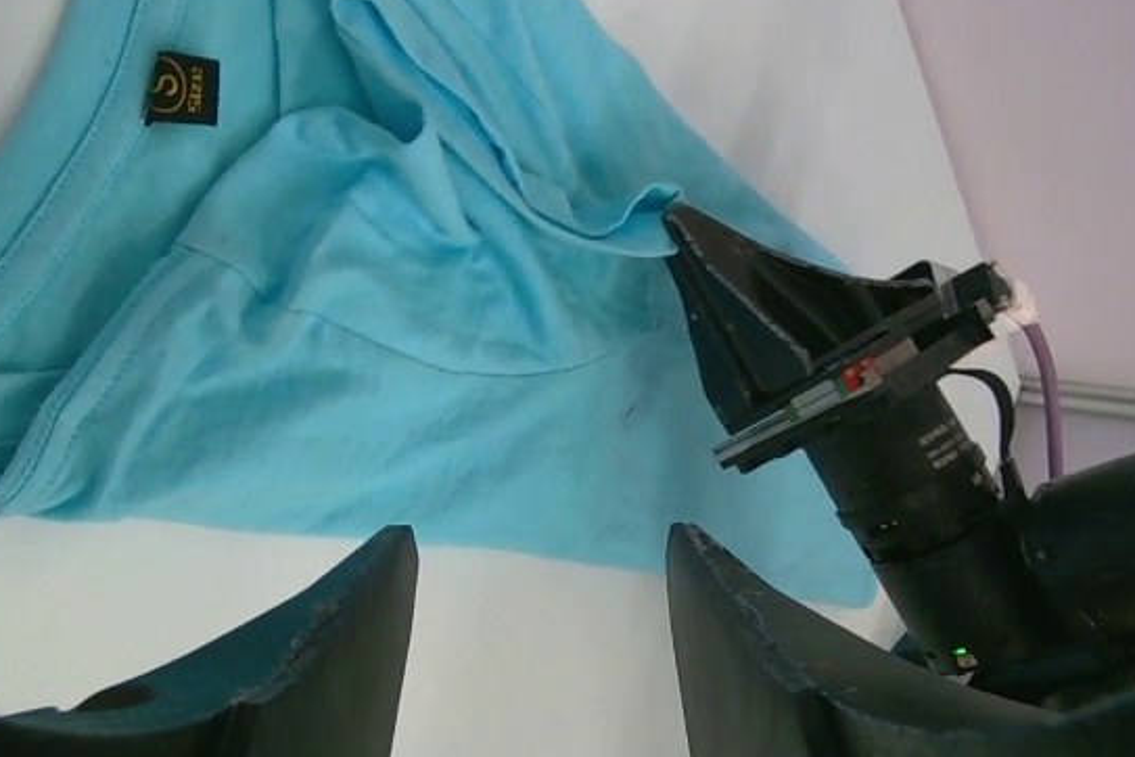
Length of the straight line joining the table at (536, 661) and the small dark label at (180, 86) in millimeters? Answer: A string stretched from the table to the small dark label would measure 256 mm.
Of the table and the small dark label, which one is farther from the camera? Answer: Between the small dark label and the table, the one lying at greater depth is the table.
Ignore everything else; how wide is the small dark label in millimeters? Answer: Width-wise, the small dark label comes in at 15 mm.
